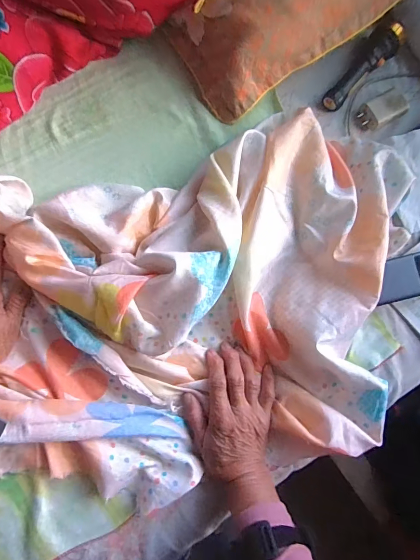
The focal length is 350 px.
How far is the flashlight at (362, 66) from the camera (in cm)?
49.0
